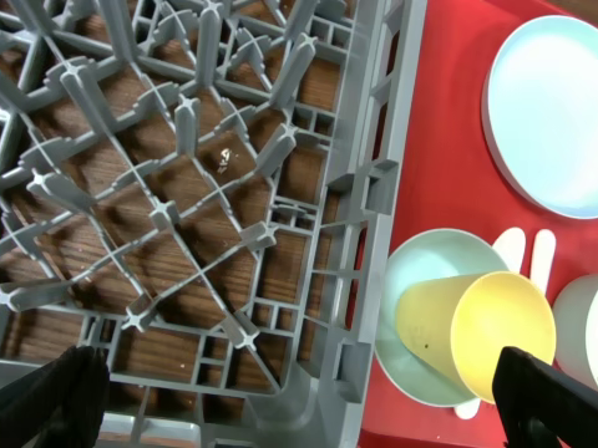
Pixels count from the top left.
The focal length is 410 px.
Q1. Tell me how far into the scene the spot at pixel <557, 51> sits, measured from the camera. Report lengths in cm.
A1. 37.0 cm

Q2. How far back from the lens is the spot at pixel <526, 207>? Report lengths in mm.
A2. 353 mm

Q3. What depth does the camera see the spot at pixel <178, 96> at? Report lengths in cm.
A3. 26.9 cm

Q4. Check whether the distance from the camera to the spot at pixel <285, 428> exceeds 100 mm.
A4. yes

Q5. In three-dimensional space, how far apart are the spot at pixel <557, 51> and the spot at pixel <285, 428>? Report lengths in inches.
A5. 15.6 in

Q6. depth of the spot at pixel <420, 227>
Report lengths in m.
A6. 0.324 m

